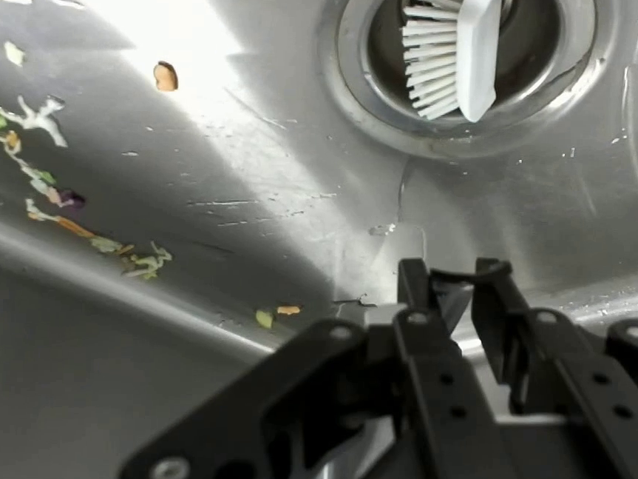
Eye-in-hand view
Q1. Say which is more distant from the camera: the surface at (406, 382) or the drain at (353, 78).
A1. The drain at (353, 78).

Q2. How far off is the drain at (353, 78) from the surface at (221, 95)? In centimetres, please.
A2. Approximately 6.7cm.

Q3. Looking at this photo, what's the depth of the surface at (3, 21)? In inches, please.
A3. Approximately 9.7in.

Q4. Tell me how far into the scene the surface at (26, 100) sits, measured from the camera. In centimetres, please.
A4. Approximately 28.5cm.

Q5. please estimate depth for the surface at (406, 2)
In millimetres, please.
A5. Approximately 224mm.

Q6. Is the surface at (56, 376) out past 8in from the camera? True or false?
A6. True.

